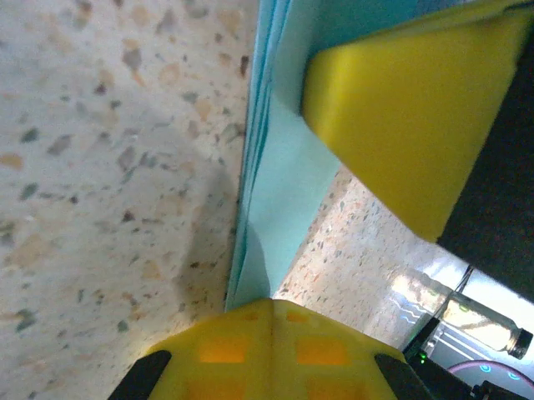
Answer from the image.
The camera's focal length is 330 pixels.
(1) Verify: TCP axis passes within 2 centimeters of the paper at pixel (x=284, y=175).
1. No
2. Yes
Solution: 1.
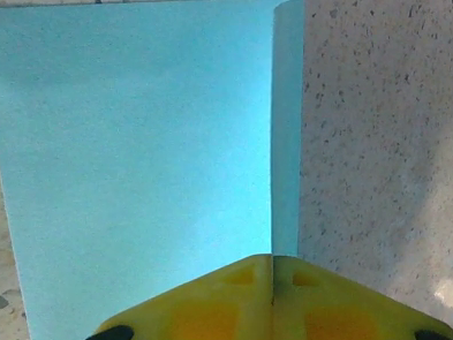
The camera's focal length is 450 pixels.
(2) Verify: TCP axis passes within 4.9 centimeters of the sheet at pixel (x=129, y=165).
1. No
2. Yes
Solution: 2.
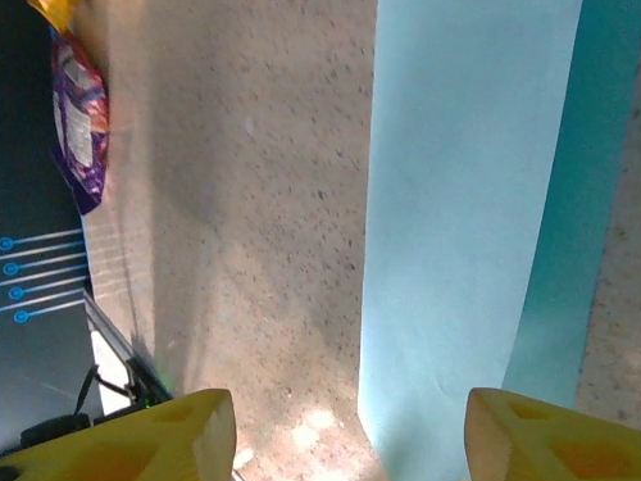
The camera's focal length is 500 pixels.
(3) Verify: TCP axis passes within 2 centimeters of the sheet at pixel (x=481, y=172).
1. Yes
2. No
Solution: 2.
